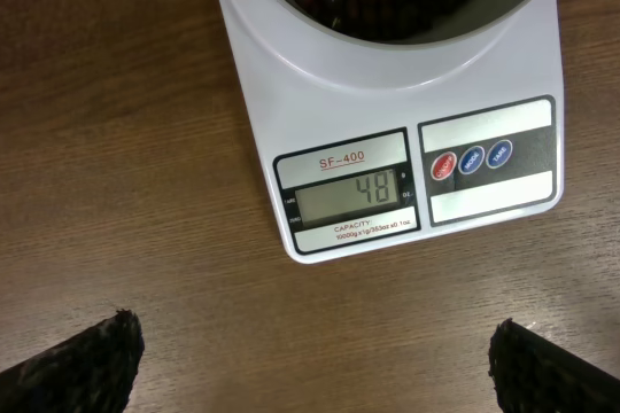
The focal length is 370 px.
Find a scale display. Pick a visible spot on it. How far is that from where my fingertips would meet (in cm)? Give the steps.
Where the fingertips would meet: pixel (320, 339), depth ≈ 9.5 cm
Scale display: pixel (362, 193), depth ≈ 19.4 cm
Ahead = object depth - fingertip depth = 19.4 - 9.5 = 9.9 cm
Right of the fingertips ≈ 2.1 cm
Down from the fingertips ≈ -4.1 cm
Total distance = √(ahead² + right² + down²) = √(9.9² + 2.1² + (-4.1)²) = 10.9 cm
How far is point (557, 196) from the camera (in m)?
0.197
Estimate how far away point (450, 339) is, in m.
0.231
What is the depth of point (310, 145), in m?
0.184
